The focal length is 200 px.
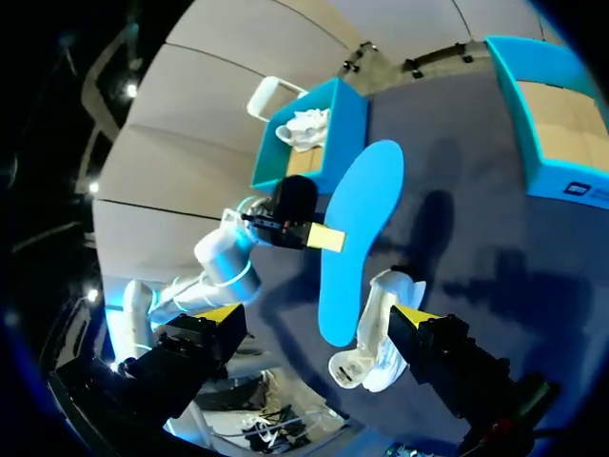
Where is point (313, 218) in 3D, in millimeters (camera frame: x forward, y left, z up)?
(329, 7, 26)

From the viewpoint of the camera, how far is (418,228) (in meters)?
0.383

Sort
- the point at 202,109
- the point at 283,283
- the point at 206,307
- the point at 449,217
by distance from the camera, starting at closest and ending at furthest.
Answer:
the point at 449,217 < the point at 206,307 < the point at 283,283 < the point at 202,109

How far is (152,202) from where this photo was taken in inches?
43.35

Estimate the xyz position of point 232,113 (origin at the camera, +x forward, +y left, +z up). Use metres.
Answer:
(1.487, 0.786, 1.111)

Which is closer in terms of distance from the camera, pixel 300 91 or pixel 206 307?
pixel 206 307

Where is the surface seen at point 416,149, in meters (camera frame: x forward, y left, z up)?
(0.395, -0.228, 0.195)

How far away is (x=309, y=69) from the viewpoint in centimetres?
156.5

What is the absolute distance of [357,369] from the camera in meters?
0.301

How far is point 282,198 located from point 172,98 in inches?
71.40

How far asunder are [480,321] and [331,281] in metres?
0.307

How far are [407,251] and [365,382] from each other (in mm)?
301

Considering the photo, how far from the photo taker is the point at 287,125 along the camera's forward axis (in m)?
0.571

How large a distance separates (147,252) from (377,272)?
1.739 metres

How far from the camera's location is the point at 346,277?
0.211 m

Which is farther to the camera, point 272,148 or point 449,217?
point 272,148

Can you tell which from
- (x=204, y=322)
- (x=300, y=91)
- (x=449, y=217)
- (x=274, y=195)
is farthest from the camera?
(x=300, y=91)

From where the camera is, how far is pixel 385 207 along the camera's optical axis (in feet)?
0.631

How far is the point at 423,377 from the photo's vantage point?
6.1 centimetres

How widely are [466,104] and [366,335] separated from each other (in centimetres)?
55.1

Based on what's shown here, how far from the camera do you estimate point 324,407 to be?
4.472 feet

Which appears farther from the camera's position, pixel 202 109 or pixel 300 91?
pixel 300 91

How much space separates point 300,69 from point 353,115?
174.2cm
